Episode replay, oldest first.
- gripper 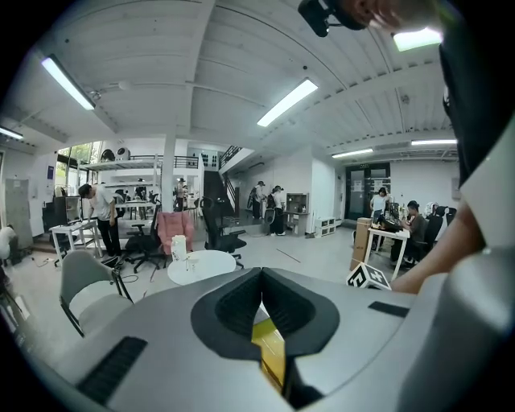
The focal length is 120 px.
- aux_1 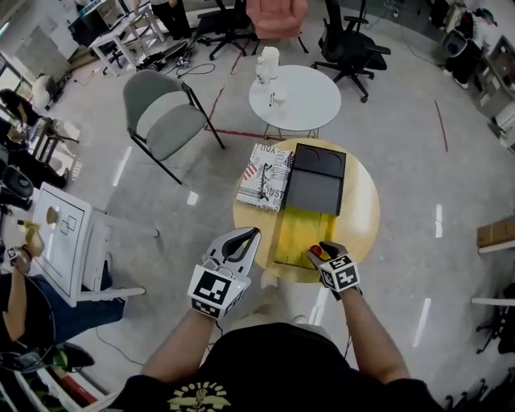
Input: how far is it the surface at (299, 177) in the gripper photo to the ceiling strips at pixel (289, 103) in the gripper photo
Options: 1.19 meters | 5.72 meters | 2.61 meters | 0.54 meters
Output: 2.61 meters
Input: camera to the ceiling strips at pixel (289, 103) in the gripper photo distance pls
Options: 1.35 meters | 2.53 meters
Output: 1.35 meters
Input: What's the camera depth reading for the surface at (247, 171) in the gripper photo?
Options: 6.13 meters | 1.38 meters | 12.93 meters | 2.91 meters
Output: 6.13 meters
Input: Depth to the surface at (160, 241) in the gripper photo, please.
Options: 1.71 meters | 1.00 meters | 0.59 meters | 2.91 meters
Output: 1.71 meters
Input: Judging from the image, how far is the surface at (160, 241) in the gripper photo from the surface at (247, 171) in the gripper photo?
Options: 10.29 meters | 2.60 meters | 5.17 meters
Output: 5.17 meters
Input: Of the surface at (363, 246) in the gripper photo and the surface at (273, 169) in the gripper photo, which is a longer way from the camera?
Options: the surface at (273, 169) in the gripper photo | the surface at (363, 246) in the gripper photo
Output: the surface at (273, 169) in the gripper photo
